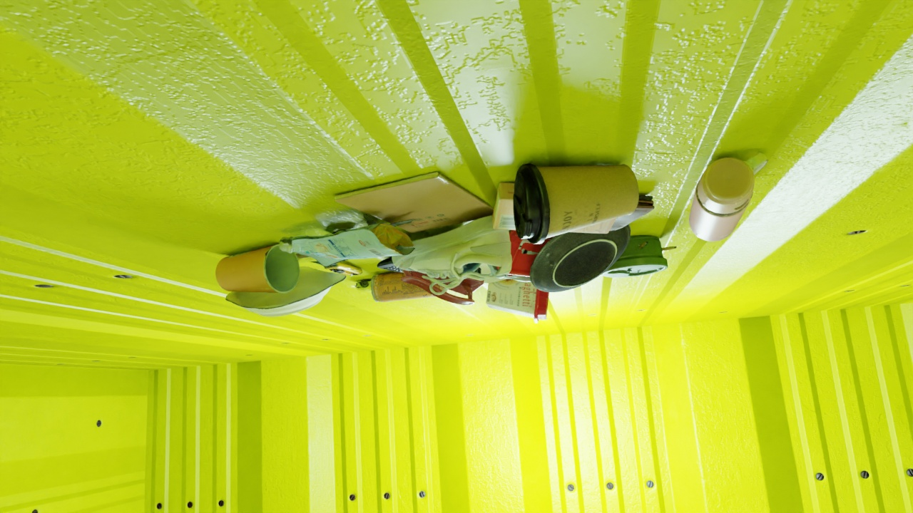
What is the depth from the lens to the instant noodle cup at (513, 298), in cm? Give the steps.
Edges: (487, 287), (547, 306)
True size across the view ≈ 13.0 cm
Apparent size = sqrt((547 - 487)^2 + (306 - 287)^2) = 63 px
Focal length ≈ 650 px
Distance from the camera = focal length * true size / apparent size = 650 * 13.0 / 63 = 134.1 cm
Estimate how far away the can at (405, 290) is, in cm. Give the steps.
Edges: (372, 297), (429, 291)
True size across the view ≈ 11.3 cm
Apparent size = sqrt((429 - 372)^2 + (297 - 291)^2) = 57 px
Distance from the camera = focal length * true size / apparent size = 650 * 11.3 / 57 = 128.9 cm
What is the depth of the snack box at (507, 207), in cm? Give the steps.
Edges: (493, 212), (616, 217)
True size across the view ≈ 15.8 cm
Apparent size = sqrt((616 - 493)^2 + (217 - 212)^2) = 123 px
Distance from the camera = focal length * true size / apparent size = 650 * 15.8 / 123 = 83.5 cm
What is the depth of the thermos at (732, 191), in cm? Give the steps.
Edges: (748, 152), (710, 241)
True size across the view ≈ 12.5 cm
Apparent size = sqrt((748 - 710)^2 + (241 - 152)^2) = 97 px
Distance from the camera = focal length * true size / apparent size = 650 * 12.5 / 97 = 83.8 cm
